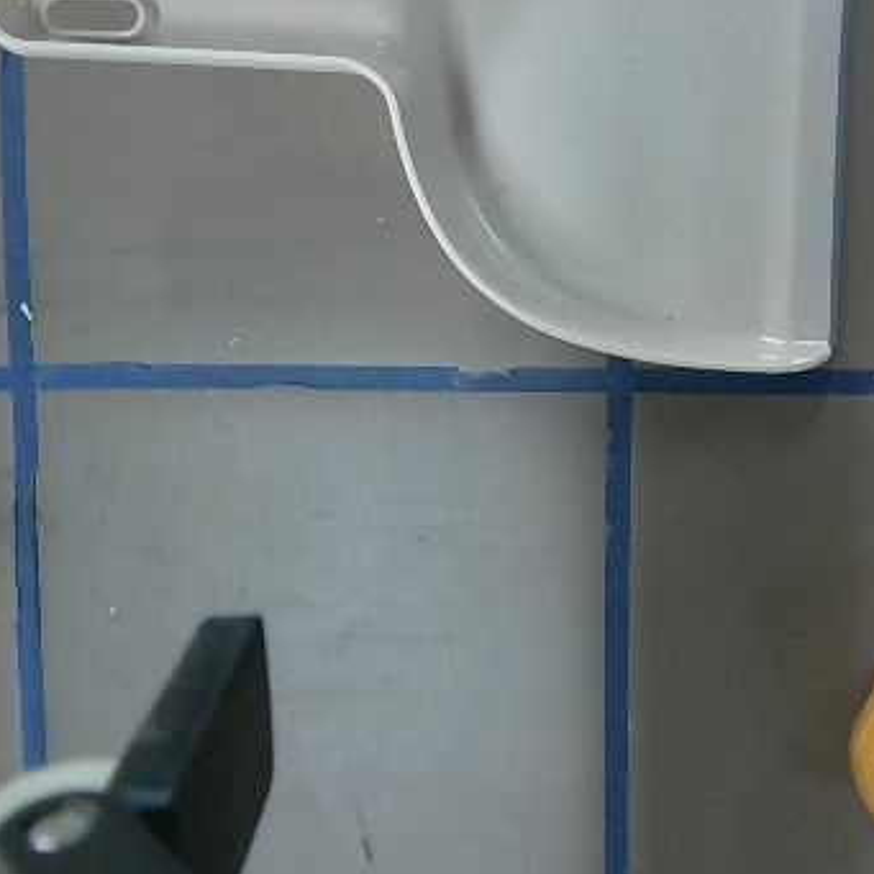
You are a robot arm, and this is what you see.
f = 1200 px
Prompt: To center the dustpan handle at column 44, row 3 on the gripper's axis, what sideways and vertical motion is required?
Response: Move the gripper 17.6 centimeters to the left and 10.3 centimeters up.

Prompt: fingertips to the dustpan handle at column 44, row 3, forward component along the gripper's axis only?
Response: Approx. 24.7 centimeters.

